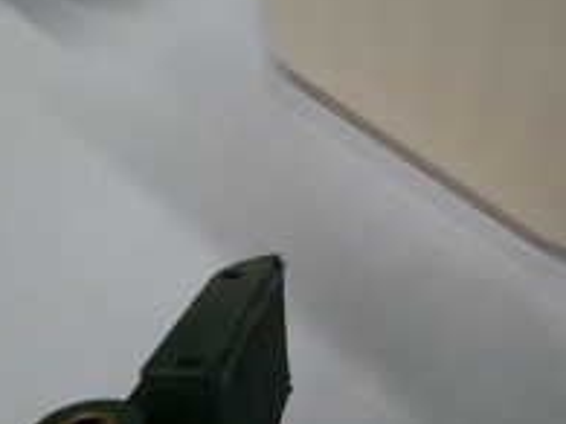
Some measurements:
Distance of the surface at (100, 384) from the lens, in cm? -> 13.9 cm
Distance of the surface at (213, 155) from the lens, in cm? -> 18.1 cm
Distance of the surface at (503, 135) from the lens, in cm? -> 13.2 cm
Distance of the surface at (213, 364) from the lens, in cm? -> 6.9 cm
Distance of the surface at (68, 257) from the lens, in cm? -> 16.1 cm
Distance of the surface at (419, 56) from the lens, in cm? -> 13.9 cm
